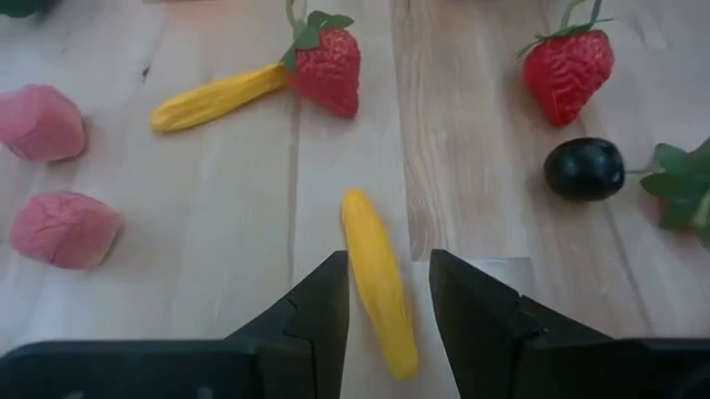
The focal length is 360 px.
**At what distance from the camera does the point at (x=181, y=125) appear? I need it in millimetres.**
156 millimetres

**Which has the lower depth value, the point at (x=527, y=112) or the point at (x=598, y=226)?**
The point at (x=598, y=226)

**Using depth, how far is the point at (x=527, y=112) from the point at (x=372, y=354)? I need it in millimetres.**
120 millimetres

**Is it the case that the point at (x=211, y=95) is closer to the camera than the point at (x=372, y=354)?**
No

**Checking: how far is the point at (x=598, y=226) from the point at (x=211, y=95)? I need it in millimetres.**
165 millimetres

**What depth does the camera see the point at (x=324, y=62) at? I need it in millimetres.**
140 millimetres

